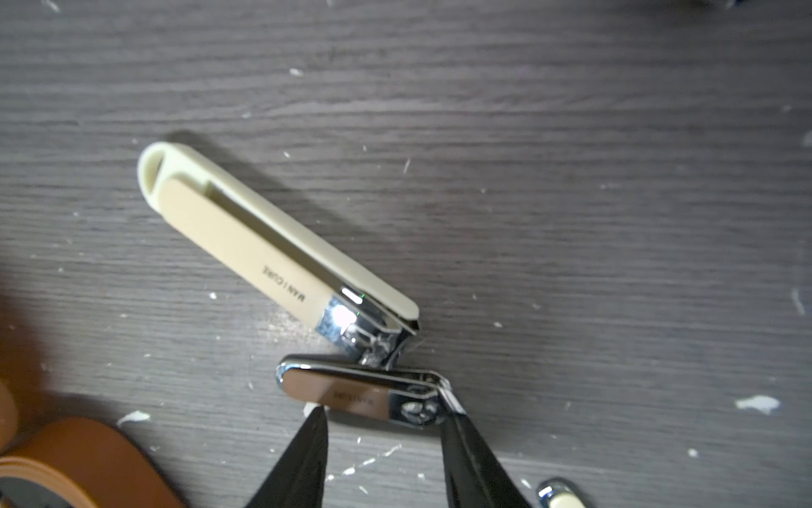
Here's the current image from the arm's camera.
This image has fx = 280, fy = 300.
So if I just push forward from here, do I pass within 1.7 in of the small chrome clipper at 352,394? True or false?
true
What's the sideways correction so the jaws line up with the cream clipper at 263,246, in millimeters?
It's 35 mm left.
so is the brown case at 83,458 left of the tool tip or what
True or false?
true
